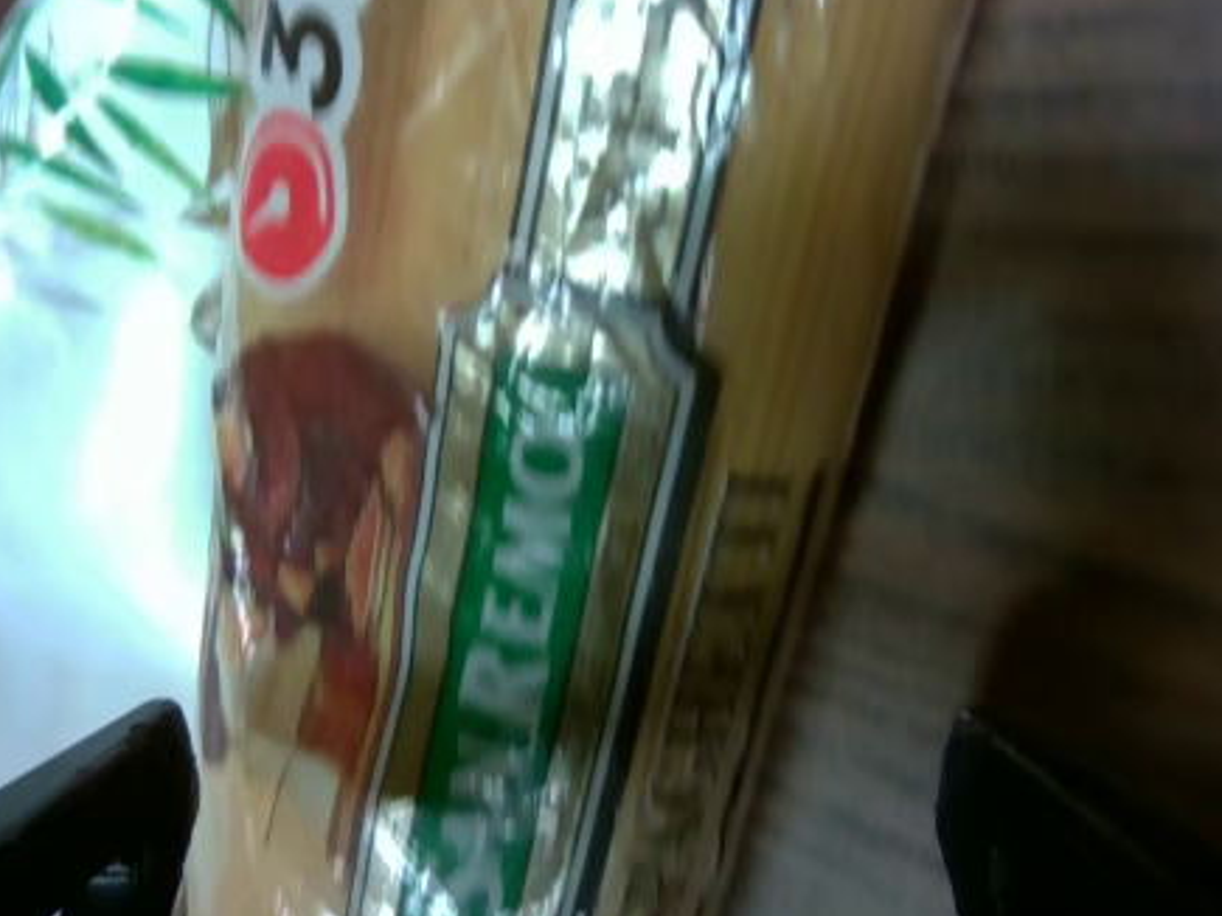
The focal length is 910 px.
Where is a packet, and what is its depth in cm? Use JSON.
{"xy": [585, 125], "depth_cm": 8.2}
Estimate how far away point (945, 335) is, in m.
0.102
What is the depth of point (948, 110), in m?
0.099
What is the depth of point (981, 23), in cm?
9.7
